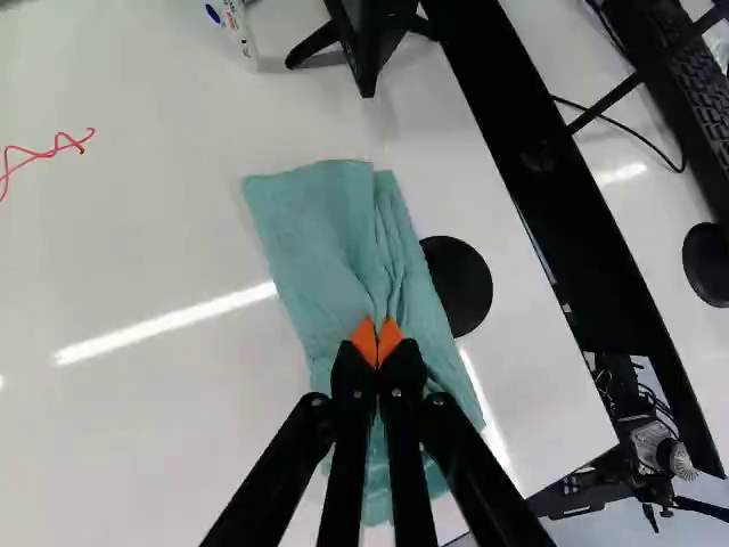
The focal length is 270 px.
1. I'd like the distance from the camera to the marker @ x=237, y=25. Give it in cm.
20.6 centimeters.
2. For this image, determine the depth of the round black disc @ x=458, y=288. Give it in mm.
239 millimeters.
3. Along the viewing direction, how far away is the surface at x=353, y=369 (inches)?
5.5 inches.
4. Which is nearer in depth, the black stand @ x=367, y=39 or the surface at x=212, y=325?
The black stand @ x=367, y=39.
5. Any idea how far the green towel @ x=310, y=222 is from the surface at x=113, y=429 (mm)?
208 millimeters.
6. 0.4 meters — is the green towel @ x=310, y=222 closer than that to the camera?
Yes.
